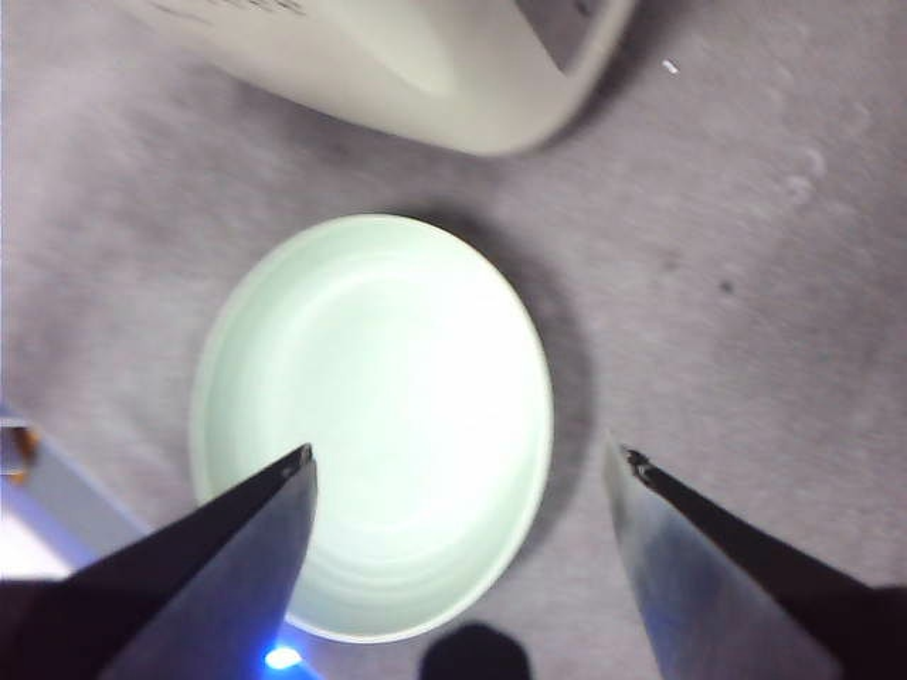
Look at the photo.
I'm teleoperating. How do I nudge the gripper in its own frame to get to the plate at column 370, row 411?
4.7 centimeters left, 7.8 centimeters down, 17.0 centimeters forward.

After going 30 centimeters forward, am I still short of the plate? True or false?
False.

